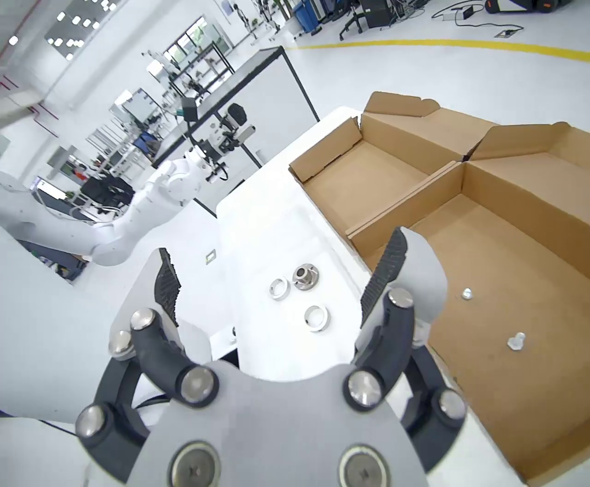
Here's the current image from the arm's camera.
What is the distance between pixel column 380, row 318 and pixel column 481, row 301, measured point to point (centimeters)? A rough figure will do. About 30 cm
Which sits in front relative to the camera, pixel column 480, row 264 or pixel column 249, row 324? Pixel column 480, row 264
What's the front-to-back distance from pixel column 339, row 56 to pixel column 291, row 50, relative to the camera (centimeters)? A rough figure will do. About 145 cm
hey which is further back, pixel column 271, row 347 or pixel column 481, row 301 Pixel column 271, row 347
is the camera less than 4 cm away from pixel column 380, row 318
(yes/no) No
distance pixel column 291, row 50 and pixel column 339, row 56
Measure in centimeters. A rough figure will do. About 205 cm
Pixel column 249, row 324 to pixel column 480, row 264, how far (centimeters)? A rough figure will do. About 41 cm
